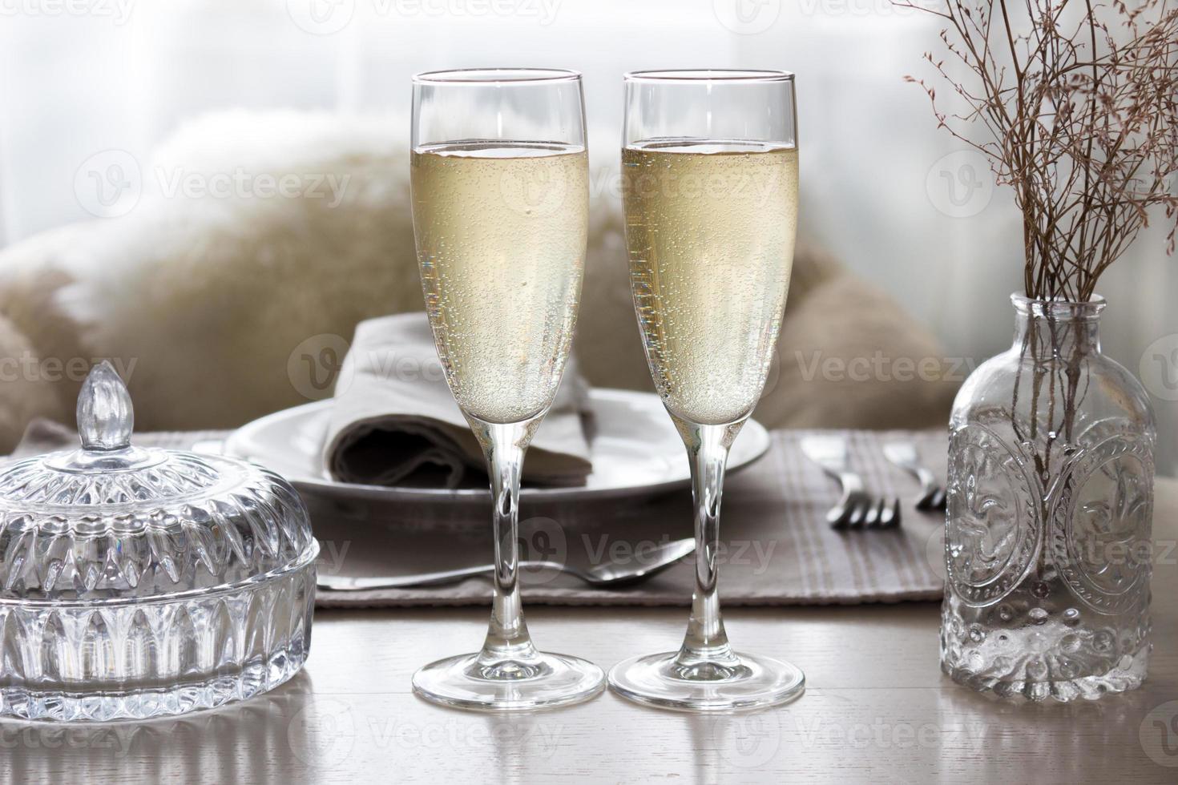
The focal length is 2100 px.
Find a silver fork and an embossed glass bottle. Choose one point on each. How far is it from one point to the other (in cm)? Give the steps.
Silver fork: pixel (852, 488), depth ≈ 99.5 cm
Embossed glass bottle: pixel (1047, 514), depth ≈ 76.9 cm
Offset in the image plane ≈ 4.3 cm
Depth offset = 99.5 - 76.9 = 22.6 cm
Distance = √(offset in the image plane² + depth offset²) = √(4.3² + 22.6²) = 23.0 cm
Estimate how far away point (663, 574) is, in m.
0.90
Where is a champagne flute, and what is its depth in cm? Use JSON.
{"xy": [504, 318], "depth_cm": 74.7}
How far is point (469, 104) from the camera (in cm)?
73.0
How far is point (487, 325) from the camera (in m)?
0.75
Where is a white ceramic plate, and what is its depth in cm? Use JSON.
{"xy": [614, 474], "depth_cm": 100.2}
